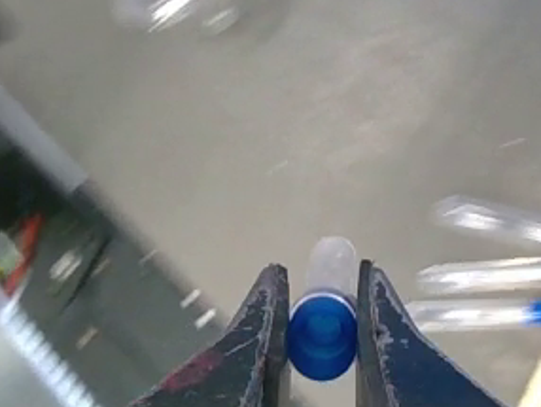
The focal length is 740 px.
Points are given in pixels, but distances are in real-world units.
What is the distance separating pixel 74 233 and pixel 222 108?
0.491 ft

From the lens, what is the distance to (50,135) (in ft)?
1.850

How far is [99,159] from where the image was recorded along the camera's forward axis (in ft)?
1.753

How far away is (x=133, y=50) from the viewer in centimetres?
51.9

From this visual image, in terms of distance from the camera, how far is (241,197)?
0.464 meters

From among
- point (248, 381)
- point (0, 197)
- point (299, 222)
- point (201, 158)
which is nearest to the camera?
point (248, 381)

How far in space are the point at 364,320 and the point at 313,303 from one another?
0.011 meters

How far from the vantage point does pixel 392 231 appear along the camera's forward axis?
0.406 m

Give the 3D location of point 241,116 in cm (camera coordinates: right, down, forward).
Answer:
(-1.7, -5.4, 46.5)

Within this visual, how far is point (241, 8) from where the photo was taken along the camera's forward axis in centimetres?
46.7

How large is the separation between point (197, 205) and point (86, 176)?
0.104m

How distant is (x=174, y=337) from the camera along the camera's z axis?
0.489 metres

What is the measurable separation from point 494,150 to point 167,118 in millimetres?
224

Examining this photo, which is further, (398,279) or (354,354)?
(398,279)

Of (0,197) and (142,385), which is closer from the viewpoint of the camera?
(142,385)

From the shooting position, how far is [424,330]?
39.3cm

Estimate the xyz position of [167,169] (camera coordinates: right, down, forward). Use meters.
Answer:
(-0.067, -0.023, 0.499)

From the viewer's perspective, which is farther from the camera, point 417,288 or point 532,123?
point 417,288

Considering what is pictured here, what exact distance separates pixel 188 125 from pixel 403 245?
0.170m

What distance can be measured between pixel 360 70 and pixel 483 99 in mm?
76

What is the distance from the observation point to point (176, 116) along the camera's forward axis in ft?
1.625

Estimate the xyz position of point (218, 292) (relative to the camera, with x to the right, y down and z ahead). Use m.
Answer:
(-0.032, 0.055, 0.473)

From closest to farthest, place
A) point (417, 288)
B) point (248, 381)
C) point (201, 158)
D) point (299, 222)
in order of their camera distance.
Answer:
point (248, 381) → point (417, 288) → point (299, 222) → point (201, 158)
